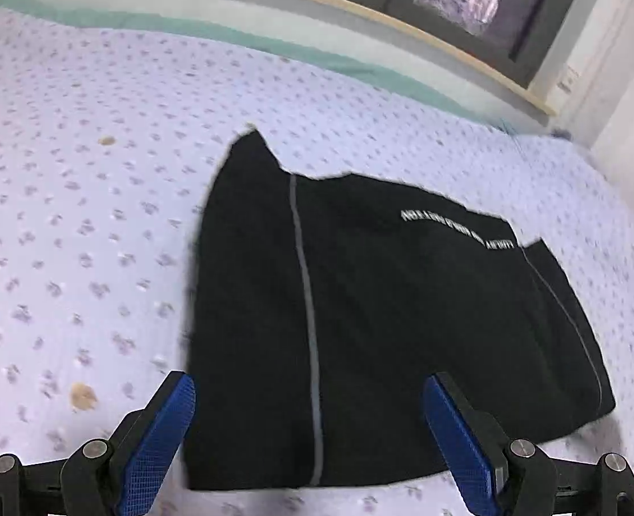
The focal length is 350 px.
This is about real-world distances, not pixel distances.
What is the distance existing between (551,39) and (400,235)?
4.015 ft

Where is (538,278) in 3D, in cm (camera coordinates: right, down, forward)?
(27.5, 2.2, 37.6)

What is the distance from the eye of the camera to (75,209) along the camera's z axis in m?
0.289

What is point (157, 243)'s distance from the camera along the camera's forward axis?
305mm

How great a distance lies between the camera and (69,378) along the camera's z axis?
19.3 centimetres

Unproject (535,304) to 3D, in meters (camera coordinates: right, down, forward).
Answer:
(0.241, 0.047, 0.334)

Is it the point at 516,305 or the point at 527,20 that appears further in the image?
the point at 527,20

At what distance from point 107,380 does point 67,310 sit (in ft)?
0.225

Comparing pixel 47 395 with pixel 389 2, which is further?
pixel 389 2

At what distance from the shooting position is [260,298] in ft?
0.811

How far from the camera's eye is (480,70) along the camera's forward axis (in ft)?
2.821

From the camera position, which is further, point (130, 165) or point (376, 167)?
point (376, 167)

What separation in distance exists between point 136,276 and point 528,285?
404mm

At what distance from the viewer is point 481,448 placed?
0.071m

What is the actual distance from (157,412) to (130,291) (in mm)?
206

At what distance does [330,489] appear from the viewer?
208mm

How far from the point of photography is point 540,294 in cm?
35.2

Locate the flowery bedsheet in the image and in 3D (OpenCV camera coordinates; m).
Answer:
(33, 233), at (-0.264, -0.028, 0.252)
